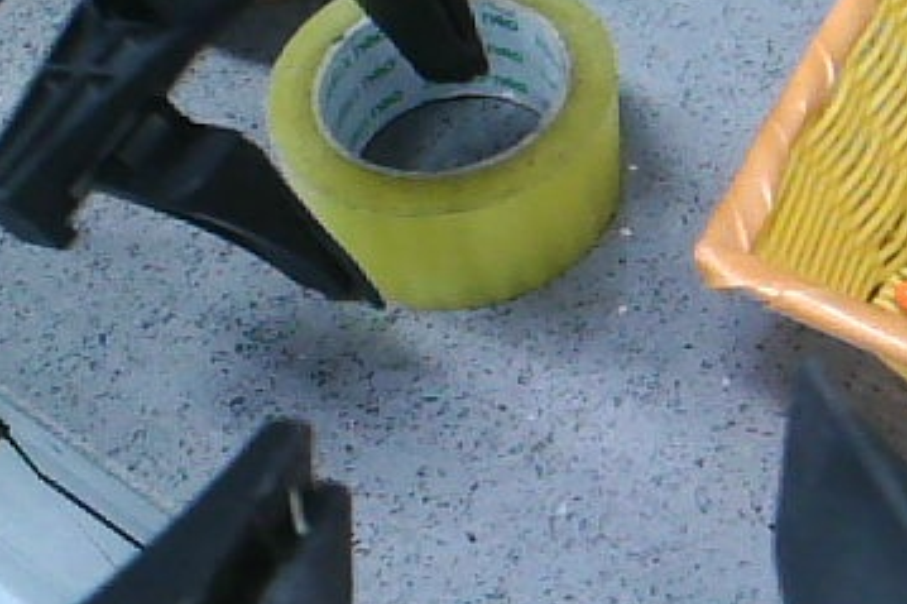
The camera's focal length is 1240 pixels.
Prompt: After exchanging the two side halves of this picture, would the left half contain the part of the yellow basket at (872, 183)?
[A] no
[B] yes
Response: [B] yes

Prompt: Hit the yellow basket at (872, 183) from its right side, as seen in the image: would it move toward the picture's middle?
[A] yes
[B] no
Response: [A] yes

